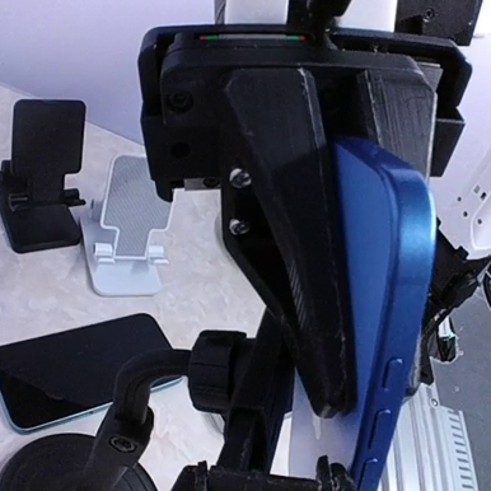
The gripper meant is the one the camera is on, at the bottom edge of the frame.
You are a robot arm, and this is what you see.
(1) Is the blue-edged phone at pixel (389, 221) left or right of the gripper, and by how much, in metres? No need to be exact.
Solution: 0.02 metres to the right
